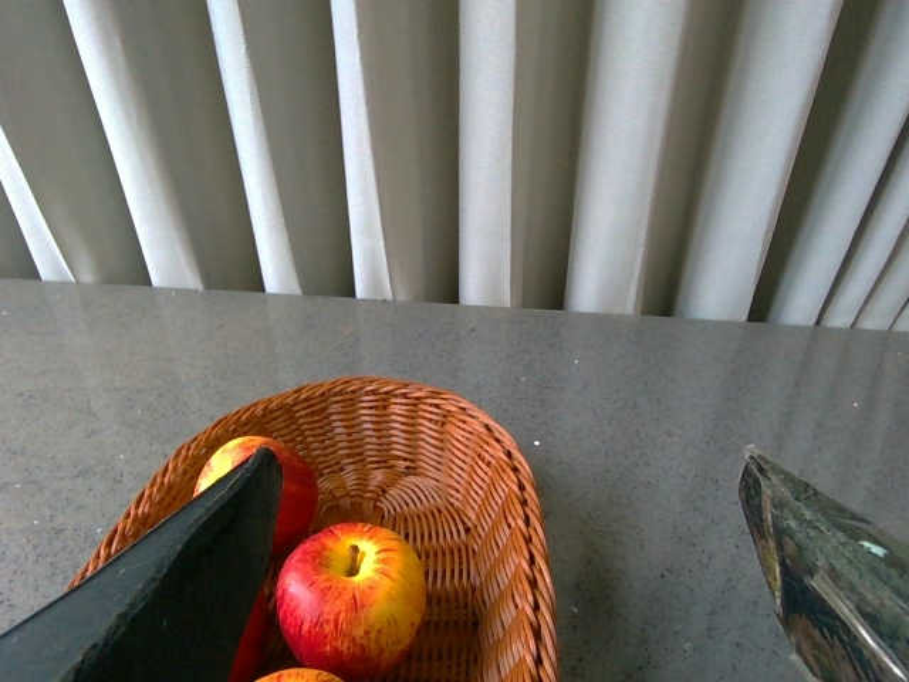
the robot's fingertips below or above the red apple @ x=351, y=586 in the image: above
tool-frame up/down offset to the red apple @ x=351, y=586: down by 0.16 m
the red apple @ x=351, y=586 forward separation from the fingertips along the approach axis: 0.09 m
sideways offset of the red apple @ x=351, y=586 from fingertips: left by 0.06 m
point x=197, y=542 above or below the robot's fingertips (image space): below
